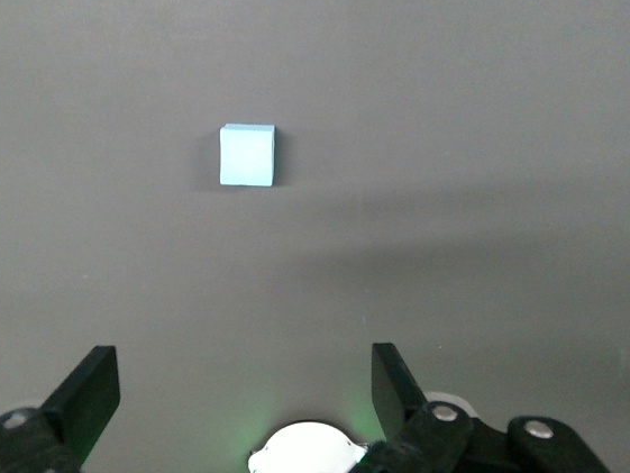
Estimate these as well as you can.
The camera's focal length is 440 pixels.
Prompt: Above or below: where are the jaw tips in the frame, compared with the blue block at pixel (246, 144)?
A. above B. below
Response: B.

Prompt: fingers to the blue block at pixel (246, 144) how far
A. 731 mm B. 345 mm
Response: B.

